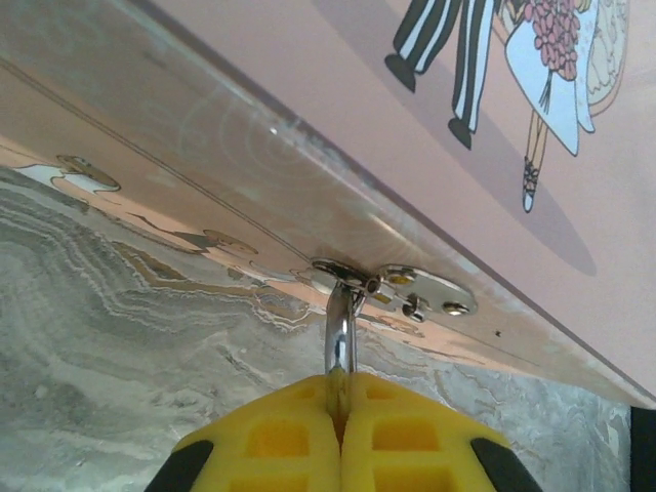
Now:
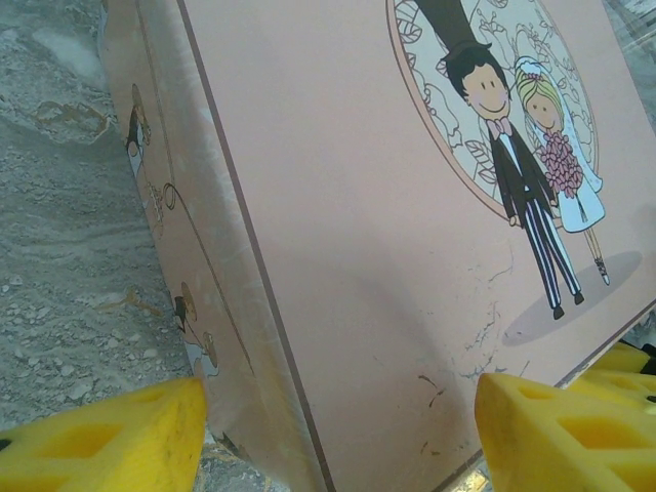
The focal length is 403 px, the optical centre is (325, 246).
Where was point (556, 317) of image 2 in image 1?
moved
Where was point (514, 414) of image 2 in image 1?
on the gripper
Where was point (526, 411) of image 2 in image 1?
on the gripper
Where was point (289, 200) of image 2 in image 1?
out of view
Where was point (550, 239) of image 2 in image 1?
moved
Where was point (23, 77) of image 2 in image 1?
out of view
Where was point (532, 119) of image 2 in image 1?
out of view
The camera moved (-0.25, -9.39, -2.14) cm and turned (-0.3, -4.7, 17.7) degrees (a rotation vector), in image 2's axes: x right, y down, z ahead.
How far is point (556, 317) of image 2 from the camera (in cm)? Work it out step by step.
In image 1: it moved, so can't triangulate
Depth: about 13.0 cm
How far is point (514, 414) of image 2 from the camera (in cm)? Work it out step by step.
In image 1: it moves with the camera, so can't triangulate
Depth: about 7.4 cm
